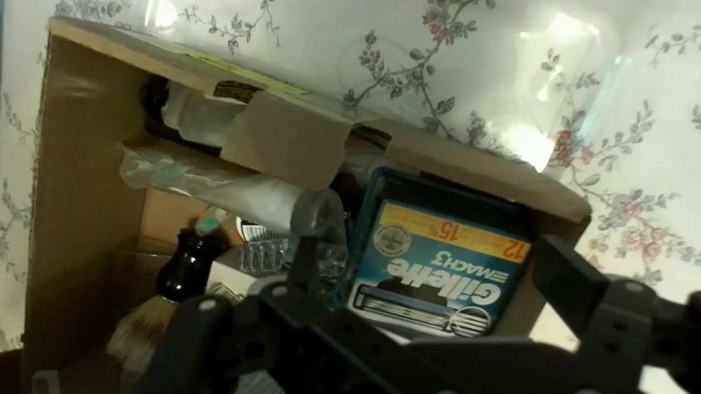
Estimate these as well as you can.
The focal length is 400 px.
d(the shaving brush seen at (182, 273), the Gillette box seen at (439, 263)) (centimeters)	18
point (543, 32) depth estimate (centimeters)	25
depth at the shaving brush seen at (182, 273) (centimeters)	29
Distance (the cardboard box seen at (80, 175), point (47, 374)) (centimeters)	12
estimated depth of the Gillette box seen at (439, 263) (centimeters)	23
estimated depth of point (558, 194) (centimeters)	19
